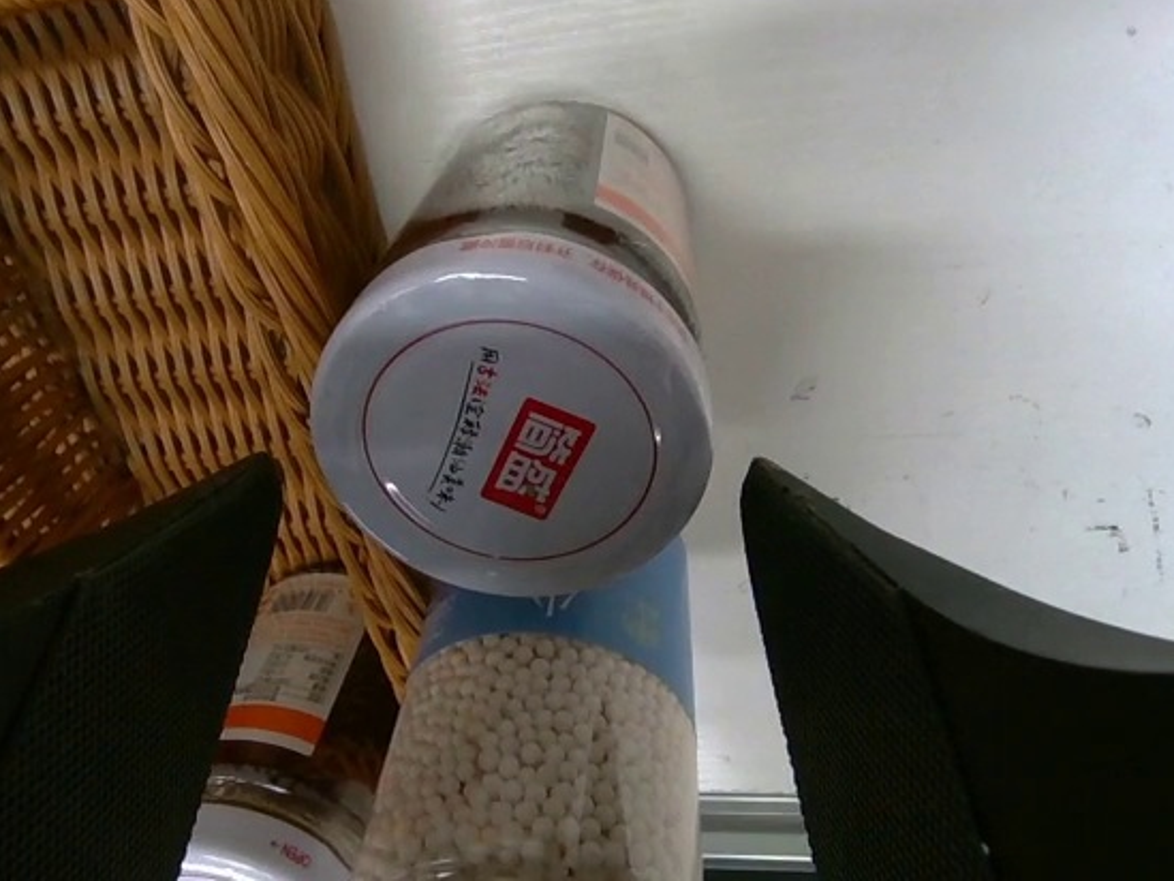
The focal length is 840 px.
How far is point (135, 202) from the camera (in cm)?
20.7
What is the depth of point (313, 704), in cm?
21.3
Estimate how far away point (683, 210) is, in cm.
18.5
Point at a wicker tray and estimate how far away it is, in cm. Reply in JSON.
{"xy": [122, 227], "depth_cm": 21.0}
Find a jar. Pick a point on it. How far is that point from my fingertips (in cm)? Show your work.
Where the fingertips would meet: pixel (508, 473), depth ≈ 14.9 cm
Jar: pixel (539, 762), depth ≈ 13.3 cm
Forward = object depth - fingertip depth = 13.3 - 14.9 = -1.6 cm
Right of the fingertips ≈ 0.6 cm
Down from the fingertips ≈ 4.4 cm
Distance = sqrt(forward^2 + right^2 + down^2) = sqrt((-1.6)^2 + 0.6^2 + 4.4^2) = 4.7 cm
